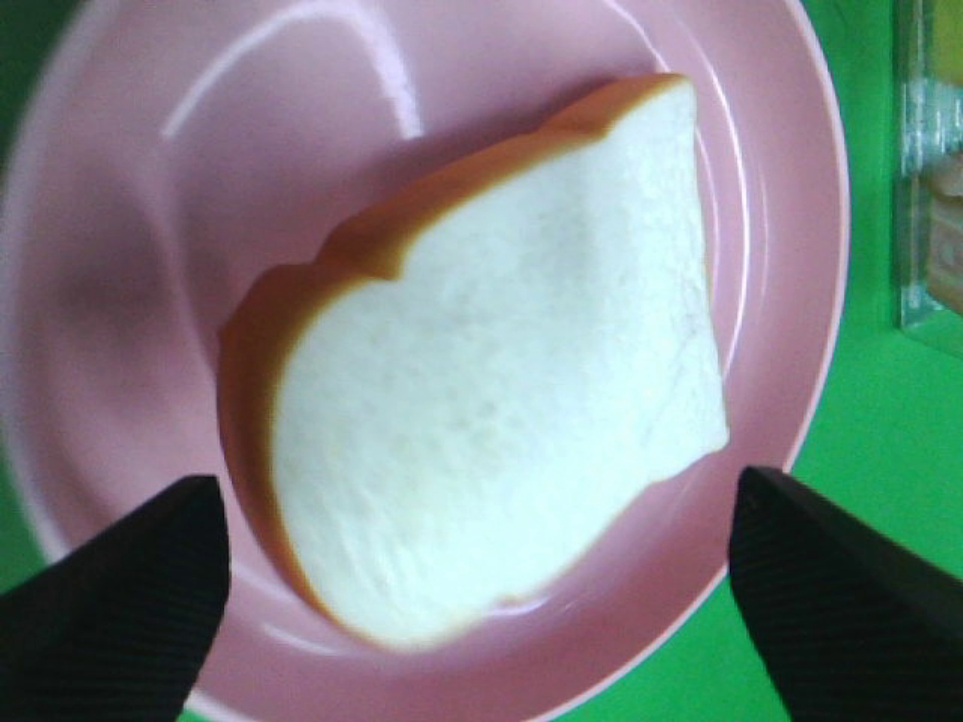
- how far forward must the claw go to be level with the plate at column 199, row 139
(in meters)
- 0.042 meters.
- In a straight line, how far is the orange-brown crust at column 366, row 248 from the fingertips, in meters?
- 0.053 meters.
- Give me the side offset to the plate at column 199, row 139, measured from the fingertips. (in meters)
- 0.051 meters left.
